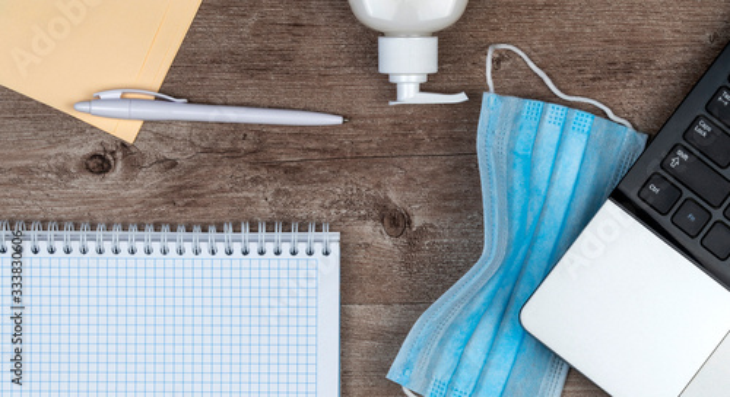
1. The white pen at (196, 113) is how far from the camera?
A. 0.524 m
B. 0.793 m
A.
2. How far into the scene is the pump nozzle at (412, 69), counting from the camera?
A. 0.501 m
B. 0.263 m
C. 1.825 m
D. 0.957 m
A.
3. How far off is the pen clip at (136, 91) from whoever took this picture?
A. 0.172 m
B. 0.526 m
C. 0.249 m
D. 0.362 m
B.
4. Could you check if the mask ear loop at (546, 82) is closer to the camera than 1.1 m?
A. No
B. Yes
B.
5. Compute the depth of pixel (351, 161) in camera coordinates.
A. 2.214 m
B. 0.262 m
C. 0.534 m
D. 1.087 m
C.
